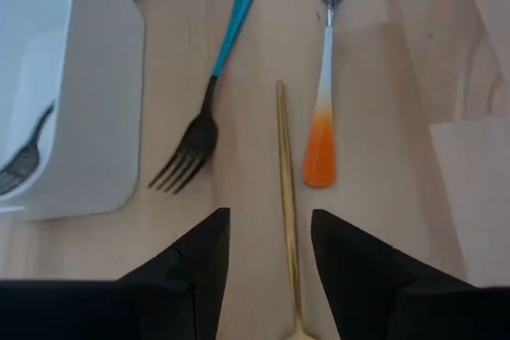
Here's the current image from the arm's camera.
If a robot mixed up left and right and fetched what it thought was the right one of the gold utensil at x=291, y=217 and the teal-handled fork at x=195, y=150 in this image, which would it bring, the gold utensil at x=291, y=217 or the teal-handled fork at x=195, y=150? the teal-handled fork
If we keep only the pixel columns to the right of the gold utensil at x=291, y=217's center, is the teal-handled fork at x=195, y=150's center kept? no
